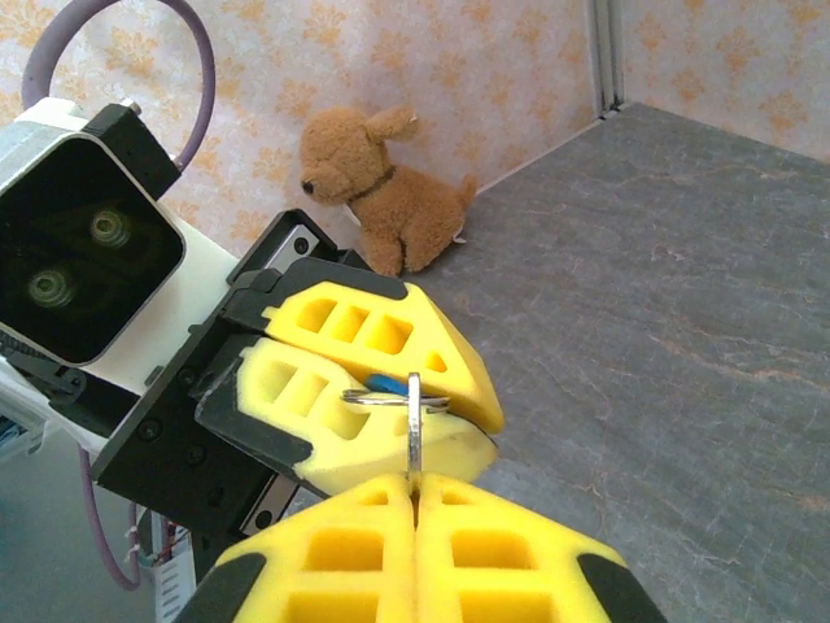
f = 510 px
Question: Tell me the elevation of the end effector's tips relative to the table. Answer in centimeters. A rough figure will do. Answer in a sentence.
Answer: To bring its tips level with the table, the hand must descend 34 cm.

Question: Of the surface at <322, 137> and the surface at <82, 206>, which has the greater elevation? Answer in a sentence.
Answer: The one that's higher is the surface at <82, 206>.

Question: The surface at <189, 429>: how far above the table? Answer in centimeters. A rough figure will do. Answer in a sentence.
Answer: Measured up from the table, the surface at <189, 429> is at 33 cm.

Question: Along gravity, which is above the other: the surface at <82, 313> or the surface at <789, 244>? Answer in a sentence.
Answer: The one that's higher is the surface at <82, 313>.

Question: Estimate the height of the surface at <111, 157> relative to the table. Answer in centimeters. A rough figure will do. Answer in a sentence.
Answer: Measured up from the table, the surface at <111, 157> is at 40 cm.

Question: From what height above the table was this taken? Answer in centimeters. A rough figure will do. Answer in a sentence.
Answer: The camera is 43 cm above the table.

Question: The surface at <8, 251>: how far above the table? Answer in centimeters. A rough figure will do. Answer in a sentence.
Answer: The surface at <8, 251> is 39 cm above the table.

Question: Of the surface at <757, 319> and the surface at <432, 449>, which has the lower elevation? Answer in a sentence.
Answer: The one that's lower is the surface at <757, 319>.

